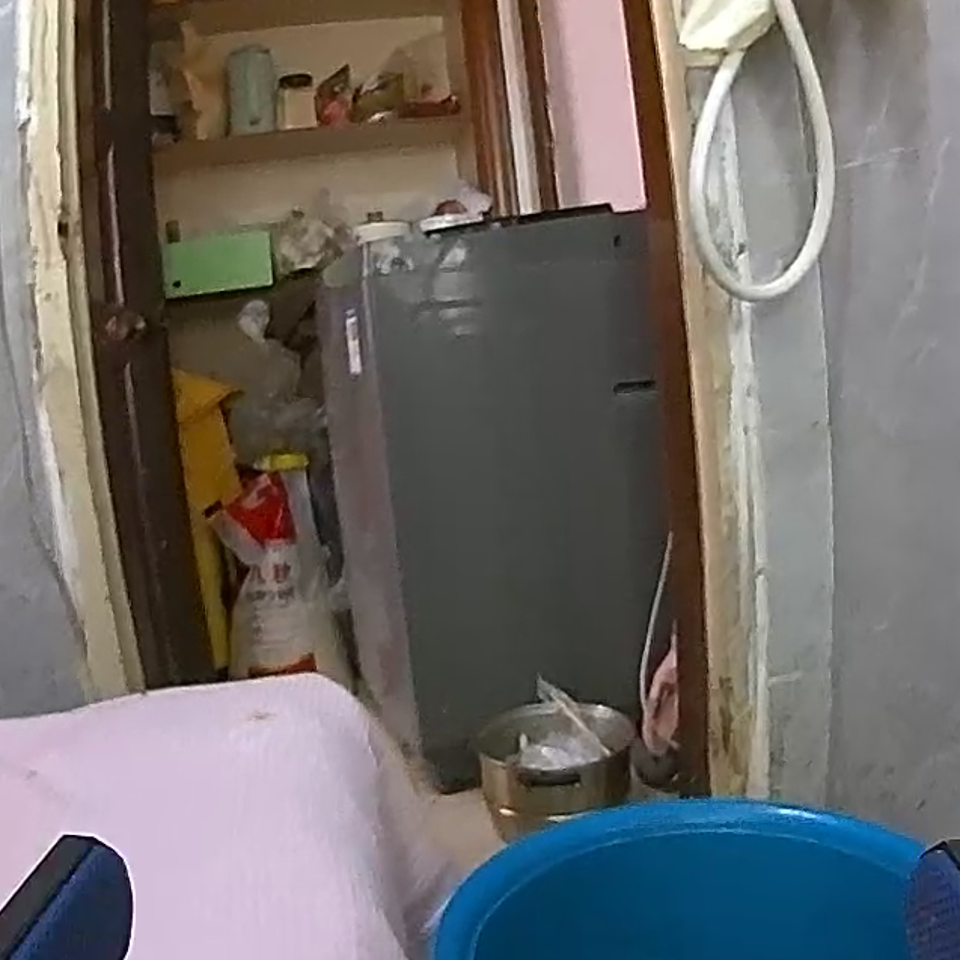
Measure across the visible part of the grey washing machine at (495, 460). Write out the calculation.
Real size ≈ 72.1 cm
Edge pixels: (482, 226), (510, 706)
Size in the image = √((510 - 482)² + (706 - 226)²) = 481 px
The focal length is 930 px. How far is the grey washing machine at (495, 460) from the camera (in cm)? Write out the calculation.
Distance = focal length × real size / size in the image = 930 × 72.1 / 481 = 139.4 cm
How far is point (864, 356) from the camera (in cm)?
93.6
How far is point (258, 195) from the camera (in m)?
2.026
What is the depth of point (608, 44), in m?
1.514
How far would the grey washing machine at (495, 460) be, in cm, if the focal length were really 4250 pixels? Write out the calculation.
Distance = focal length × real size / size in the image = 4250 × 72.1 / 481 = 637.1 cm
